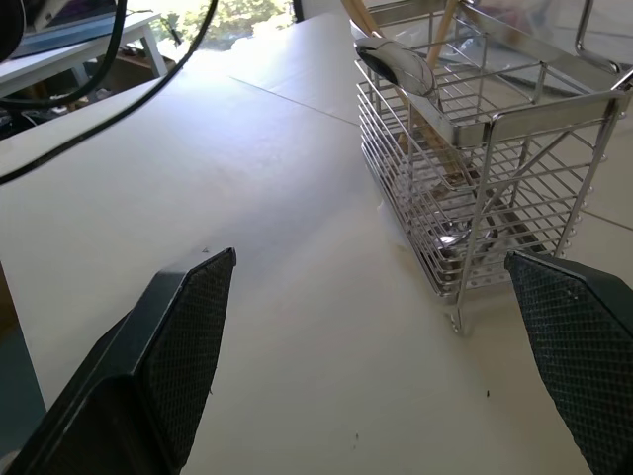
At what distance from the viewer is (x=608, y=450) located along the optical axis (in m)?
0.07

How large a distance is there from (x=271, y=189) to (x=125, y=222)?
0.15m

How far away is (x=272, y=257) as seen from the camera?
0.33 meters

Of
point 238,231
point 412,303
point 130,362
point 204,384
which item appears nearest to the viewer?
point 130,362

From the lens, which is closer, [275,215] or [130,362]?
[130,362]

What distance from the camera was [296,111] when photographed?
0.53m

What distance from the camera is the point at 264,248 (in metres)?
0.34

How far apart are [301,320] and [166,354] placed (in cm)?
21.2

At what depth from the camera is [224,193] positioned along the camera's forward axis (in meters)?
0.41

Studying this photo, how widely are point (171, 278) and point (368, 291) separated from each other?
0.720ft

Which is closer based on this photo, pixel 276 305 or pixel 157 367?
pixel 157 367

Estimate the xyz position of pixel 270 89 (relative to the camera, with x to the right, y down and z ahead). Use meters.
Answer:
(-0.064, -0.230, 0.601)

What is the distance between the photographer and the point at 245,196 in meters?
0.40

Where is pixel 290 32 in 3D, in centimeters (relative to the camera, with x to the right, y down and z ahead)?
(-4.5, -43.2, 81.0)

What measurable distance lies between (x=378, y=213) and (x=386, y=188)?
23 mm

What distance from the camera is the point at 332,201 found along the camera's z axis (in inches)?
14.60

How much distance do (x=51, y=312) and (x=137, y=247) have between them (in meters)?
0.09

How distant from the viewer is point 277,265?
12.47 inches

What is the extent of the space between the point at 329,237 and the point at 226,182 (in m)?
0.15

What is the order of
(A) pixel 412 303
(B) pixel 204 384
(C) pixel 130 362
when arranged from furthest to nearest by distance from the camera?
(A) pixel 412 303
(B) pixel 204 384
(C) pixel 130 362

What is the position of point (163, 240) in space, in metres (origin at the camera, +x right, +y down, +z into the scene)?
(-0.139, 0.002, 0.366)

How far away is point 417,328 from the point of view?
0.25 m

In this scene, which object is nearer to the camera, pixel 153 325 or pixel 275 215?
pixel 153 325
